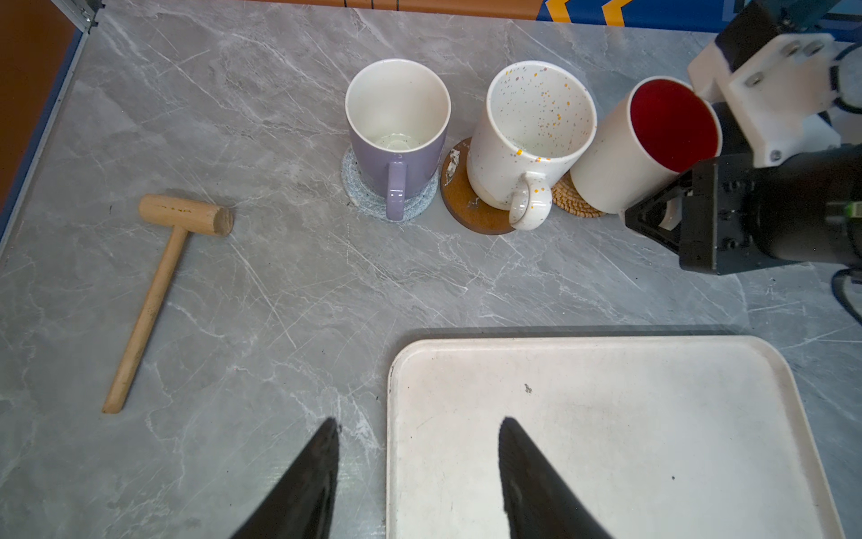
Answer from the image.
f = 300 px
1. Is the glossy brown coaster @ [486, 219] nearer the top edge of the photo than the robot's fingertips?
Yes.
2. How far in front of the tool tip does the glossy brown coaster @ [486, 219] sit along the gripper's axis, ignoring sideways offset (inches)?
That'd be 9.3 inches.
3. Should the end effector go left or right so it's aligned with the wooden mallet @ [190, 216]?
left
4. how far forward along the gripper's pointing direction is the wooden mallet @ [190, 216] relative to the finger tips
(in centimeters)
20.3 centimeters ahead.
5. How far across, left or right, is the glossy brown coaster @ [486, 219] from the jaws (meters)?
From here, 0.067 meters to the right.
